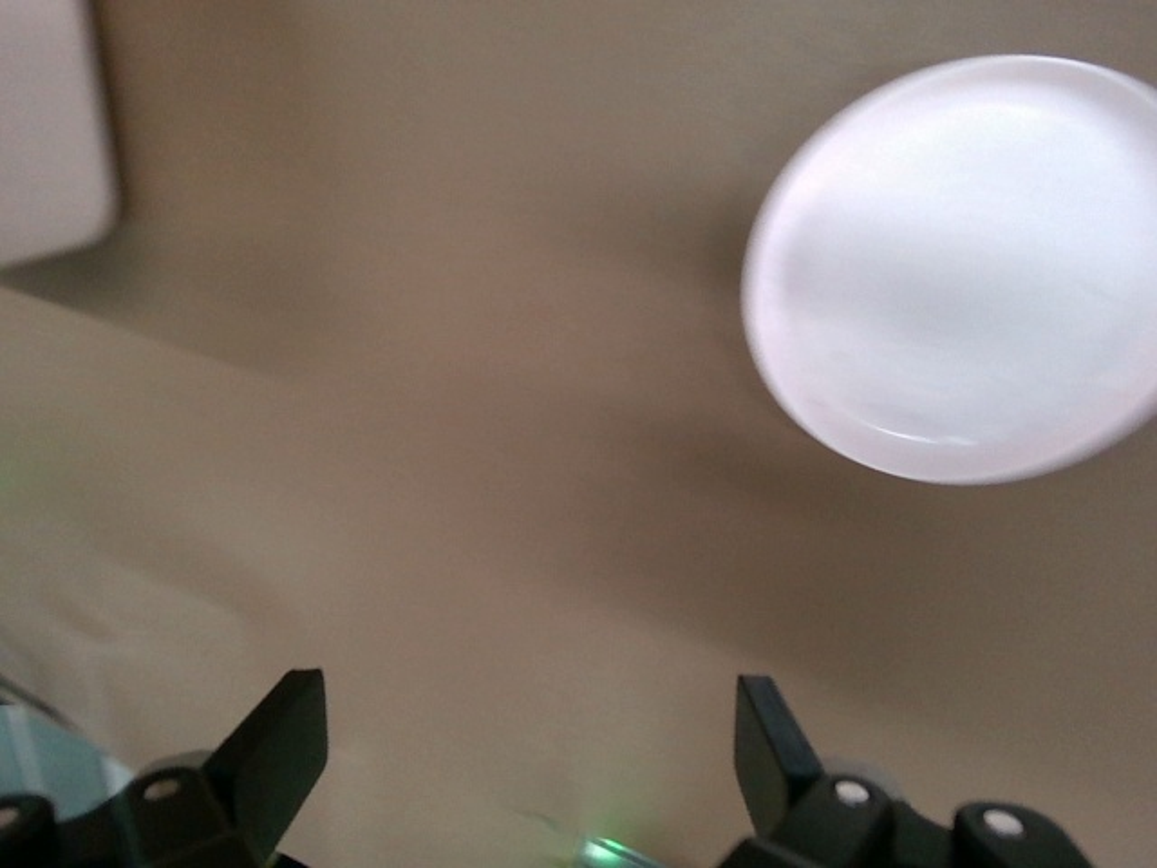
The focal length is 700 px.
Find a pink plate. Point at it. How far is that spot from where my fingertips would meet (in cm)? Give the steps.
Where the fingertips would meet: pixel (537, 691), depth ≈ 16.4 cm
Pink plate: pixel (957, 272), depth ≈ 31.6 cm
Ahead = object depth − fingertip depth = 31.6 − 16.4 = 15.2 cm
Right of the fingertips ≈ 18.1 cm
Down from the fingertips ≈ -13.5 cm
Straight-line distance = √(ahead² + right² + down²) = √(15.2² + 18.1² + (-13.5)²) = 27.2 cm
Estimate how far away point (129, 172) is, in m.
0.456
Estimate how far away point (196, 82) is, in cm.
41.4
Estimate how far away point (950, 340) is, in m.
0.329
